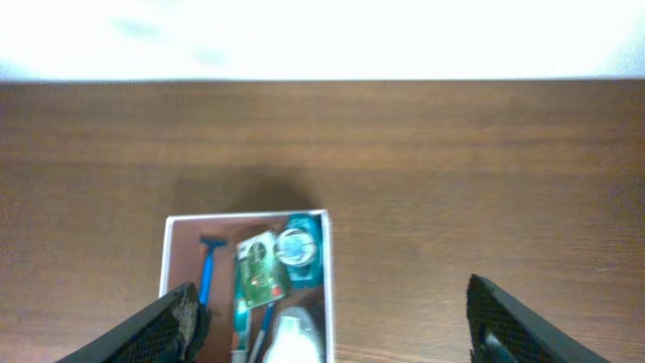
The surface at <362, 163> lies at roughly four hundred eighty-six millimetres from the camera.
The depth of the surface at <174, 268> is three hundred ninety-nine millimetres.
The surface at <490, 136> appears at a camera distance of four hundred seventy-seven millimetres.
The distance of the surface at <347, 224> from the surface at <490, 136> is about two hundred forty-six millimetres.
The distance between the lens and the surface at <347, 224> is four hundred sixty-three millimetres.
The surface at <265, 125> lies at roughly five hundred twenty millimetres from the camera.
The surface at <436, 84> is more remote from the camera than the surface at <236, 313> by eighty-one millimetres.
